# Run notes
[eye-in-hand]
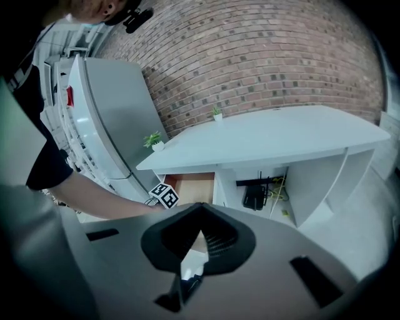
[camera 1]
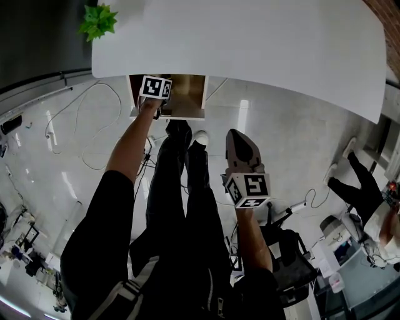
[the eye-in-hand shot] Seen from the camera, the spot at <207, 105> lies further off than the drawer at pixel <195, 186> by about 7in.
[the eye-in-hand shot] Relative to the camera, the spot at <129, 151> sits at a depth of 19in.
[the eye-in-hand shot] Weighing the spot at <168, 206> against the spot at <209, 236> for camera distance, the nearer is the spot at <209, 236>.
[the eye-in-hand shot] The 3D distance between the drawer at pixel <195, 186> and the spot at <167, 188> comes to 8in.
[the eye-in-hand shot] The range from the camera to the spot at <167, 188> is 13in.
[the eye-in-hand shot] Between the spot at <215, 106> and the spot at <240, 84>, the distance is 9in.
